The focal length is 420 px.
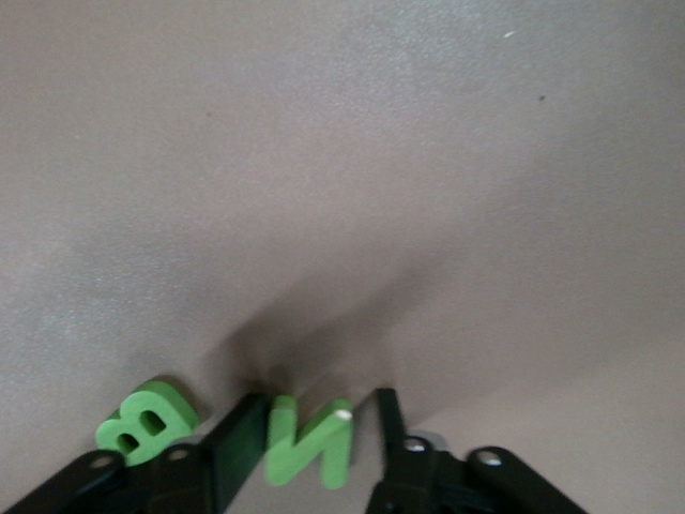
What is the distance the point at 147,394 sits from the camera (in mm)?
140

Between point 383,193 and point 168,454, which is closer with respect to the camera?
point 168,454

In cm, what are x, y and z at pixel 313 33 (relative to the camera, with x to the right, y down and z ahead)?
(-1.0, -7.1, 12.9)

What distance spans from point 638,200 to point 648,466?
10.7 centimetres

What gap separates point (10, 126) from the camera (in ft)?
0.42

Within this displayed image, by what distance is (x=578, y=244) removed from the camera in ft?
0.48

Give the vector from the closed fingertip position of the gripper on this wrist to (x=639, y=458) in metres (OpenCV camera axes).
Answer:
(0.128, 0.020, 0.000)

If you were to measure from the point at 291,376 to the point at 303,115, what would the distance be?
9.1cm

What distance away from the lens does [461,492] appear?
10.2 cm

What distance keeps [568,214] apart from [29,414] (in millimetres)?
205

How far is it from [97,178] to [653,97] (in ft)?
0.61

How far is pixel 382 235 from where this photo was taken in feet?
0.47

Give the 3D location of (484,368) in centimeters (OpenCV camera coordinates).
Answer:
(5.2, 4.1, 15.3)

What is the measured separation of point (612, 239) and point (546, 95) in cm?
5.6

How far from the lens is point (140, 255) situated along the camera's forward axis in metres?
0.14

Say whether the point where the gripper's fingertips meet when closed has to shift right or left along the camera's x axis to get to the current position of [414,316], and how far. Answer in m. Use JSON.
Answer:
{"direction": "right", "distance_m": 0.036}

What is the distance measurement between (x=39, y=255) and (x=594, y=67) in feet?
0.64

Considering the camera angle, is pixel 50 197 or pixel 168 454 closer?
pixel 168 454

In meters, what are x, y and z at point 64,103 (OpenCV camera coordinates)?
(-0.088, -0.049, 0.129)

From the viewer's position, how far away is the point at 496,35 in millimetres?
132

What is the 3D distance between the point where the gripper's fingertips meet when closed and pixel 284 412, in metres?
0.03

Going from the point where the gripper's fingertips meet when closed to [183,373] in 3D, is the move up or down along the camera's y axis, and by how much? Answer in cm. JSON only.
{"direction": "up", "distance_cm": 1.9}

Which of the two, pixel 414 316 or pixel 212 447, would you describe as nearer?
pixel 212 447

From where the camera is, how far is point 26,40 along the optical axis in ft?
0.41

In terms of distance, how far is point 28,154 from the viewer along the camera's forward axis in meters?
0.13
